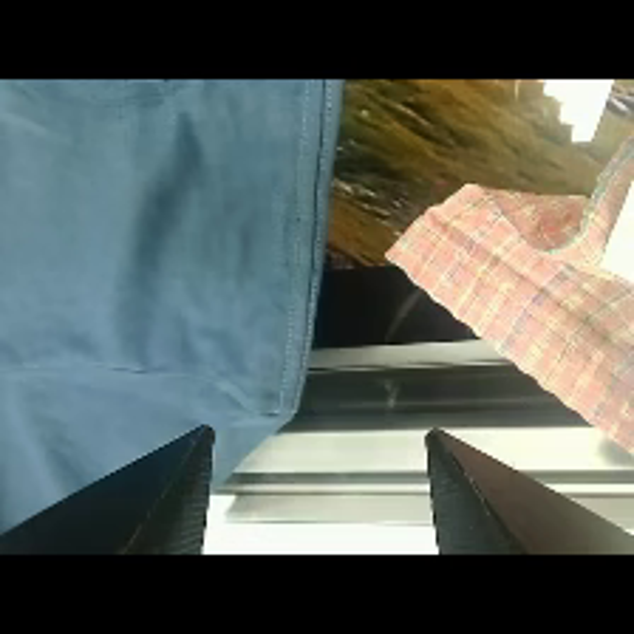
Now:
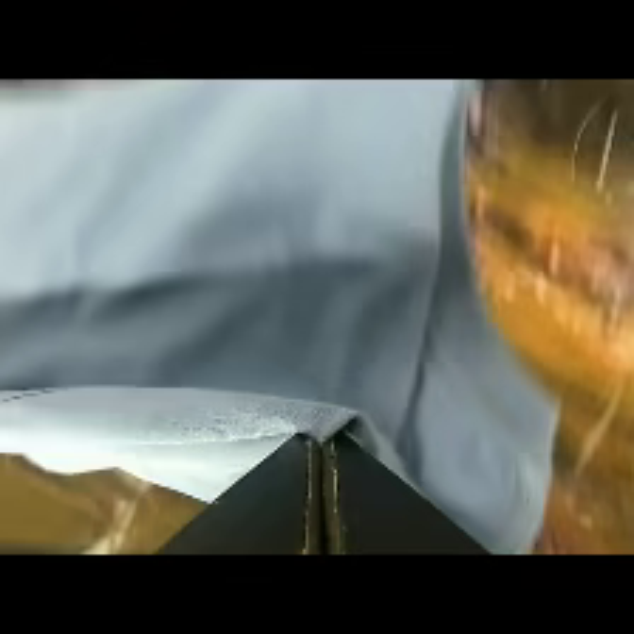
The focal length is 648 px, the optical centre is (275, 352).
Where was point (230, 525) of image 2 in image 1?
on the gripper
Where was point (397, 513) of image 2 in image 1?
on the gripper
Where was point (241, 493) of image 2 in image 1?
on the gripper
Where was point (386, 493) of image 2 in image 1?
on the gripper
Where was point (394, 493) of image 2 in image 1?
on the gripper
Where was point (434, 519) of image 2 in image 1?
on the gripper
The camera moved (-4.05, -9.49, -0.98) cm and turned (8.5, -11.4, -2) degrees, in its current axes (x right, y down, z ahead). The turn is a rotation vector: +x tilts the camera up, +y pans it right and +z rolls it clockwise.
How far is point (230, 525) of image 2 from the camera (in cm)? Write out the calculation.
In image 1: it moves with the camera, so can't triangulate
Depth ≈ 11.0 cm
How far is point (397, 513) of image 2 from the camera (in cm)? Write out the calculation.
In image 1: it moves with the camera, so can't triangulate
Depth ≈ 11.5 cm
